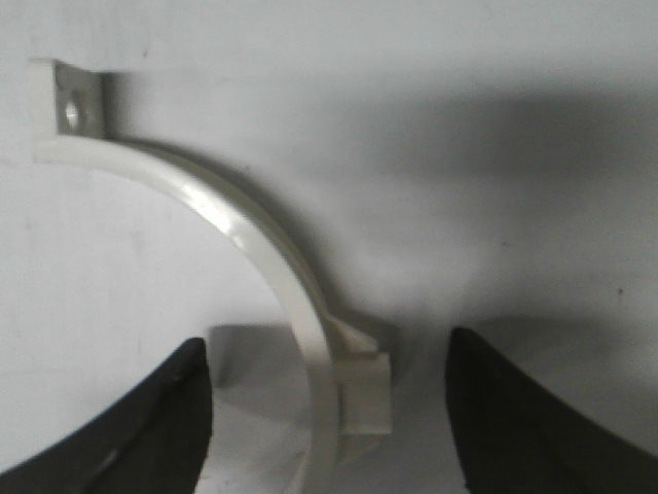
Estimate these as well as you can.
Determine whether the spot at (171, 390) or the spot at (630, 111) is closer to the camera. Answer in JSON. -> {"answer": "spot at (171, 390)"}
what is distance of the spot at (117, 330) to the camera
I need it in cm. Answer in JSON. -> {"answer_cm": 13.3}
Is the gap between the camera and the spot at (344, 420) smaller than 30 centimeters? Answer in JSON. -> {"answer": true}
